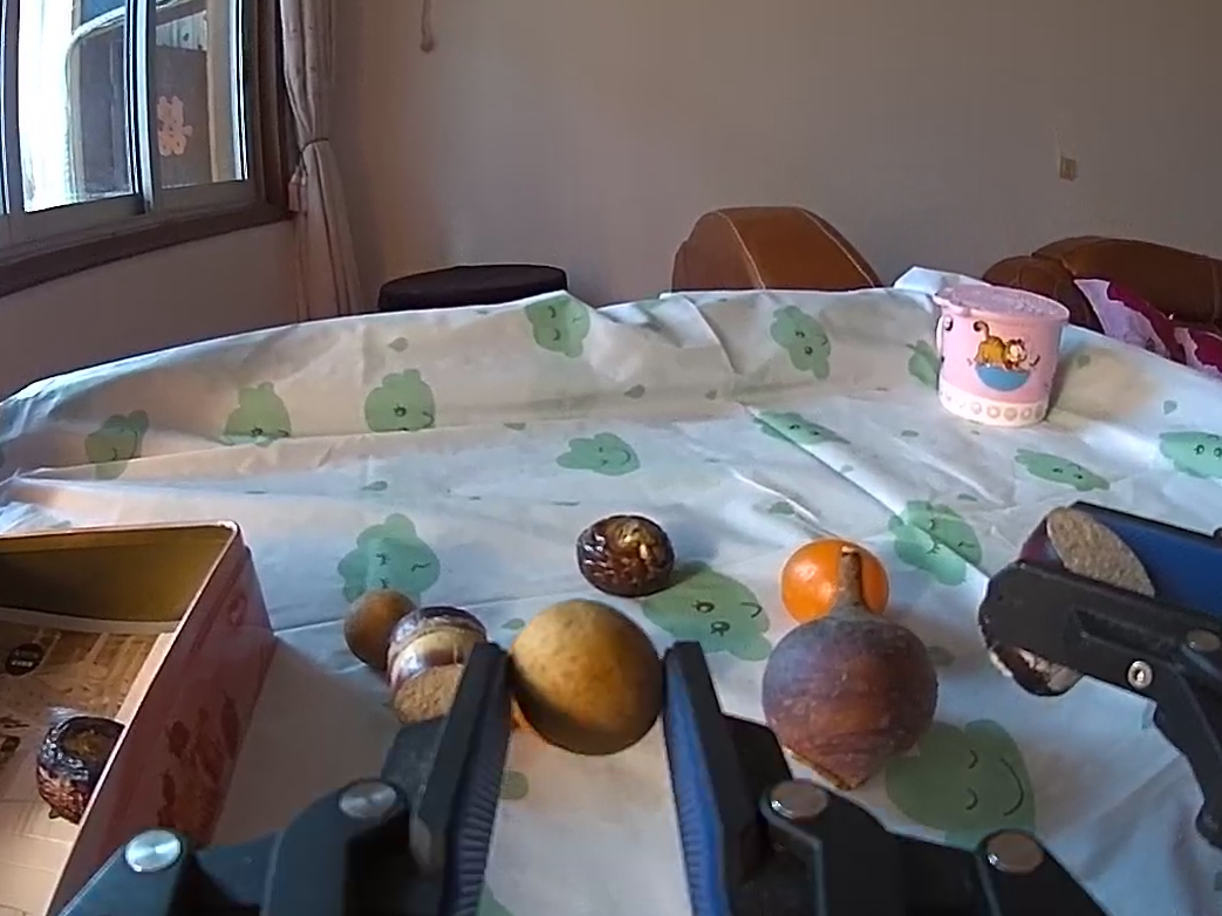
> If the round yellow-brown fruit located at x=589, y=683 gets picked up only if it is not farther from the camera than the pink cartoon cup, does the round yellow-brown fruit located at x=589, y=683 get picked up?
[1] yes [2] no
1
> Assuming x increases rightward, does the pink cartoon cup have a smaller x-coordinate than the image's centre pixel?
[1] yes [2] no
2
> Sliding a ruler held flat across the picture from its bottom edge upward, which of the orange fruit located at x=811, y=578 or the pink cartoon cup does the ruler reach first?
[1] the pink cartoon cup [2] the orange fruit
2
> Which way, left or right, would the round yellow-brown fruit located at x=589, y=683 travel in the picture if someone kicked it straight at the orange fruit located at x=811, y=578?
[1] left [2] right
2
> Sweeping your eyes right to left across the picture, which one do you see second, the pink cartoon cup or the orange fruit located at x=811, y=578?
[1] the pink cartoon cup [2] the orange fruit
2
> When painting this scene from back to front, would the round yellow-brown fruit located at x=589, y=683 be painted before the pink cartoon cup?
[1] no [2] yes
1
